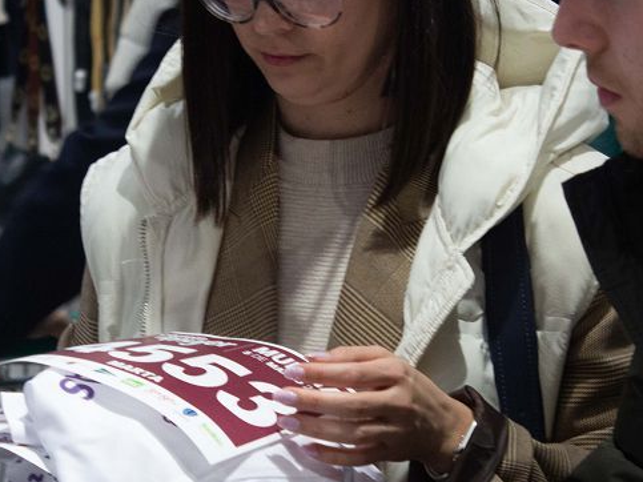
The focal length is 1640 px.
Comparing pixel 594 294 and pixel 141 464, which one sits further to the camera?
pixel 594 294

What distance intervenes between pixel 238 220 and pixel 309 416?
50 centimetres

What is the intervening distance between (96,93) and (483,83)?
5.07 meters

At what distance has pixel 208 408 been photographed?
1.46m

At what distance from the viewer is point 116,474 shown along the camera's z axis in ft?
4.64

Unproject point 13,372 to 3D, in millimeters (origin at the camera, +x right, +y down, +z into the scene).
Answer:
(-449, 192, 2373)

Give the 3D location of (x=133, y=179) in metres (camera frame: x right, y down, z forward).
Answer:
(-0.23, -0.08, 2.03)

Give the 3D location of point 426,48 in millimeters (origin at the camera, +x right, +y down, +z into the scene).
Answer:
(119, -218, 1863)

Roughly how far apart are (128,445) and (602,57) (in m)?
0.54

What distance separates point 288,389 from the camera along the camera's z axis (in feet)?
5.00

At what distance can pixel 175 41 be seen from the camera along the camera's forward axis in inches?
89.2

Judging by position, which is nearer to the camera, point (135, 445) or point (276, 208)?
point (135, 445)

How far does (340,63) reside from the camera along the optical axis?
1868 millimetres

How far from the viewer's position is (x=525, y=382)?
1.75m

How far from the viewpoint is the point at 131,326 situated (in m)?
2.00

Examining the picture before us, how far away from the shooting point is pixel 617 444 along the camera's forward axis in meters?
1.65

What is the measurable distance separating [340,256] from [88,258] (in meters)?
0.36

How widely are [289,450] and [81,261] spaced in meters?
0.98

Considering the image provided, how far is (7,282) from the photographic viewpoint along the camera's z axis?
237 centimetres

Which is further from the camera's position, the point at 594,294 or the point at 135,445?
the point at 594,294

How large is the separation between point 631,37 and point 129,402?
1.80ft
